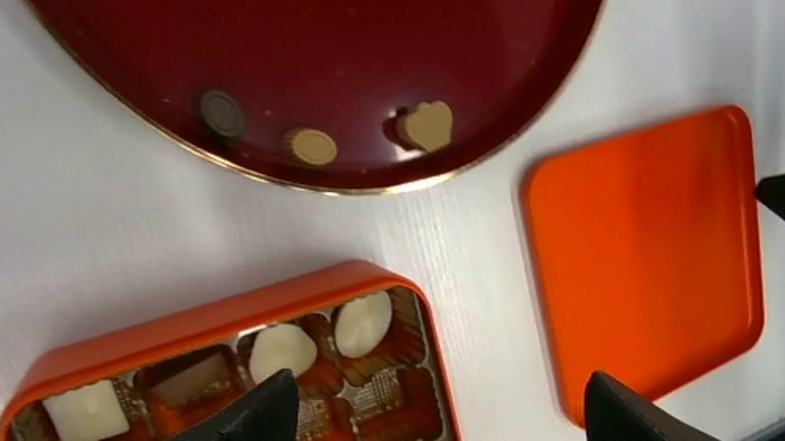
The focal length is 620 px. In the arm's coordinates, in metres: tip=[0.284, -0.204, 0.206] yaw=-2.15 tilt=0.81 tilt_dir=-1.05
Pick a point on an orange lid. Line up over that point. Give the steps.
Orange lid: pixel (643, 218)
Where the gripper would land: (305, 299)
Error right in the image: about 0.237 m
Error up in the image: about 0.032 m
Image right, in the arm's axes = (cos(yaw), sin(yaw)) = (cos(-2.15), sin(-2.15)) = (-0.547, -0.837)
Image up, in the arm's axes = (-sin(yaw), cos(yaw)) = (0.837, -0.547)
Move = error right * image right + error up * image up = 0.237 * (-0.547, -0.837) + 0.032 * (0.837, -0.547) = (-0.103, -0.216) m
Target = tip + move = (0.284, -0.204) + (-0.103, -0.216) = (0.181, -0.420) m
Length of the move = sqrt((-0.103)^2 + (-0.216)^2) = 0.239 m
Already lined up (within 0.02 m)? 0.239 >= 0.02, so no
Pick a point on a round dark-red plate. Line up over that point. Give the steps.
Round dark-red plate: pixel (323, 38)
Where the gripper would land: (305, 299)
Error right in the image: about 0.022 m
Error up in the image: about 0.121 m
Image right, in the arm's axes = (cos(yaw), sin(yaw)) = (cos(-2.15), sin(-2.15)) = (-0.547, -0.837)
Image up, in the arm's axes = (-sin(yaw), cos(yaw)) = (0.837, -0.547)
Move = error right * image right + error up * image up = 0.022 * (-0.547, -0.837) + 0.121 * (0.837, -0.547) = (0.089, -0.085) m
Target = tip + move = (0.284, -0.204) + (0.089, -0.085) = (0.373, -0.289) m
Length of the move = sqrt(0.089^2 + (-0.085)^2) = 0.123 m
Already lined up (within 0.02 m)? 0.123 >= 0.02, so no
